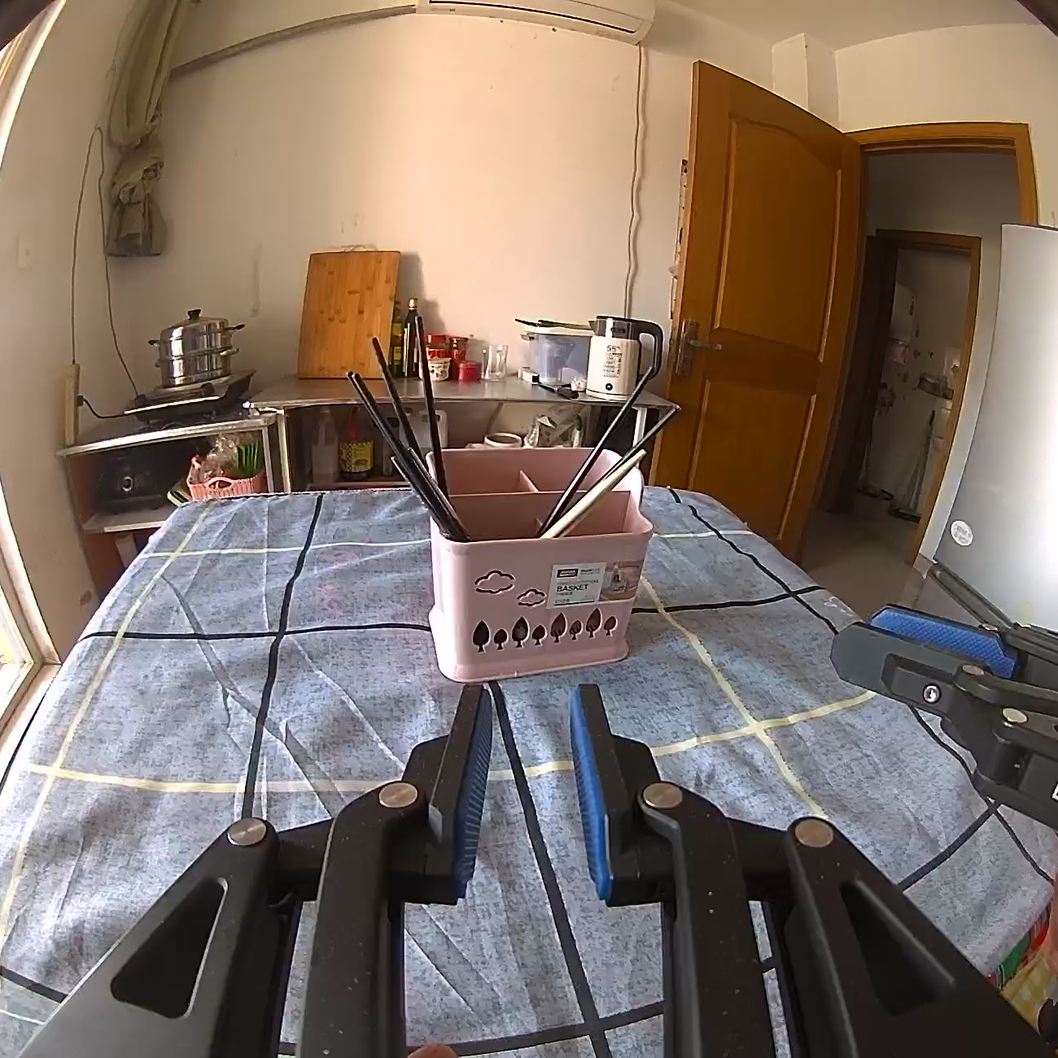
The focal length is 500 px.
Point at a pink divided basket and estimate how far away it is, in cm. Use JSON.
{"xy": [521, 604], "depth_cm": 34.1}
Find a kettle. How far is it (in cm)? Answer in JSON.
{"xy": [615, 347], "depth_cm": 128.3}
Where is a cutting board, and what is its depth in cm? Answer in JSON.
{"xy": [348, 284], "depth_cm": 136.1}
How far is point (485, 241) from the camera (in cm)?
143.8
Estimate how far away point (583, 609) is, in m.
0.360
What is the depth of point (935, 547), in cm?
221.2
